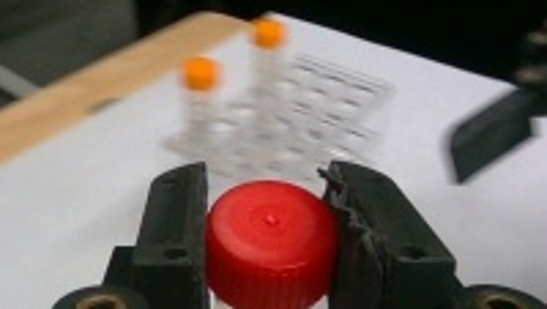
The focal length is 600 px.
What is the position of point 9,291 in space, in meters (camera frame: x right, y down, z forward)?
(-0.160, 0.083, 0.341)

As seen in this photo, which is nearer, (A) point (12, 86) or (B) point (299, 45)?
(B) point (299, 45)

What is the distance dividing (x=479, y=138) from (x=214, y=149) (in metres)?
0.162

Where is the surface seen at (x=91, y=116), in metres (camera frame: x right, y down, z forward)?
(-0.158, -0.033, 0.504)

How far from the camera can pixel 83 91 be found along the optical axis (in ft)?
1.889

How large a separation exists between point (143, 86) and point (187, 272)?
1.772ft

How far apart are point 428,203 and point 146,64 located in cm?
33.8

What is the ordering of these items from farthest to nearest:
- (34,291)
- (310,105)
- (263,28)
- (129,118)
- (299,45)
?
1. (299,45)
2. (129,118)
3. (310,105)
4. (263,28)
5. (34,291)

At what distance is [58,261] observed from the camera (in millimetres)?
365

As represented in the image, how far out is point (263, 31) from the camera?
37.8 centimetres

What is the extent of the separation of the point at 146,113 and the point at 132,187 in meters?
0.105

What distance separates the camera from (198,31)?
0.703 meters

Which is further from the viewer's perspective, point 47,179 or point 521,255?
point 47,179

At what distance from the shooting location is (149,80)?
23.66 inches

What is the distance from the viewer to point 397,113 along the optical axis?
0.541 meters

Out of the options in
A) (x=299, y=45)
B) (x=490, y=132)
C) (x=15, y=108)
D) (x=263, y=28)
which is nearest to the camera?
(x=490, y=132)

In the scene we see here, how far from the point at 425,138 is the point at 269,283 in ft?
1.443

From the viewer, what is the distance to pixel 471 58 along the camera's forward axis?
1069 mm

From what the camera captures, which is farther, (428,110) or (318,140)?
(428,110)

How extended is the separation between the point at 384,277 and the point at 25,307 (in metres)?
0.311

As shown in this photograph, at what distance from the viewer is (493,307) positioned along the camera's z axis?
0.073 m

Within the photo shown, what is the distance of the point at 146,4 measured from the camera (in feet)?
5.336

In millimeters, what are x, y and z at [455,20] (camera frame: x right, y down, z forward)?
(305, -226, 1064)
